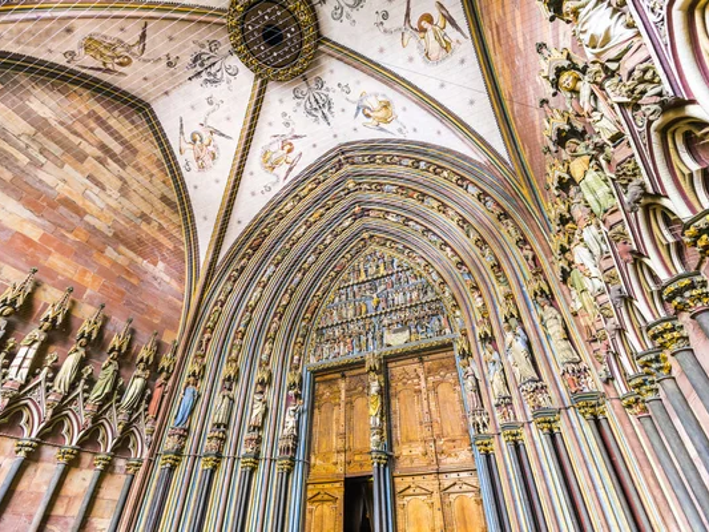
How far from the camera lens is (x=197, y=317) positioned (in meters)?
7.52

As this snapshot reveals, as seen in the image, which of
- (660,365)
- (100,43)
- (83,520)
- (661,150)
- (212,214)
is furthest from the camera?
(212,214)

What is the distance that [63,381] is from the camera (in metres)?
5.14

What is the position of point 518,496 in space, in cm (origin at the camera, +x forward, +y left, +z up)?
(394, -195, -274)

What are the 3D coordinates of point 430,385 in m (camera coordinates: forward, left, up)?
(6.03, -1.38, -2.15)

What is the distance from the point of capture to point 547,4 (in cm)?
245

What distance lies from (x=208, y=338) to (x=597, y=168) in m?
7.24

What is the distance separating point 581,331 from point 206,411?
6.31 metres

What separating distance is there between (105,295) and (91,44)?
14.4 ft

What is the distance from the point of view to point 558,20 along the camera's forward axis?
9.04 ft

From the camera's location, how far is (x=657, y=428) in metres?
2.51

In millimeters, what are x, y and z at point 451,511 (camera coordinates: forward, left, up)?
(4893, -1431, -3598)

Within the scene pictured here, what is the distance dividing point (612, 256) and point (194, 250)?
7.96 m

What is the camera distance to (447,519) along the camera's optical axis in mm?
4855

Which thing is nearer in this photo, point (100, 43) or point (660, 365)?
point (660, 365)

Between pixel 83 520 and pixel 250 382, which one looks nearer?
pixel 83 520

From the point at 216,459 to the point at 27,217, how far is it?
16.7 ft

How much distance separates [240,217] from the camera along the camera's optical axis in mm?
8218

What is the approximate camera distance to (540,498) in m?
3.81

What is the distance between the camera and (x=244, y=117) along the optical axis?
23.8ft

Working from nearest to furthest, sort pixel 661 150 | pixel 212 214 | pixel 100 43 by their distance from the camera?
1. pixel 661 150
2. pixel 100 43
3. pixel 212 214

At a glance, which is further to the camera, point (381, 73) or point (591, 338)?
point (381, 73)

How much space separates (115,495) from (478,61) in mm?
9067
